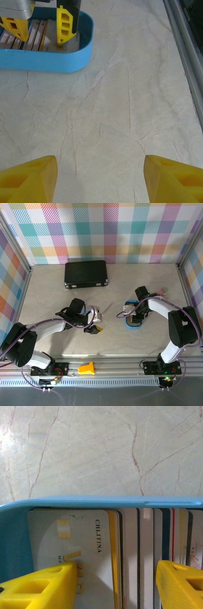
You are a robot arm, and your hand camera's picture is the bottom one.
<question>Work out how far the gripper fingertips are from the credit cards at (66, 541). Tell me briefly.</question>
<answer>approx 0.033 meters</answer>
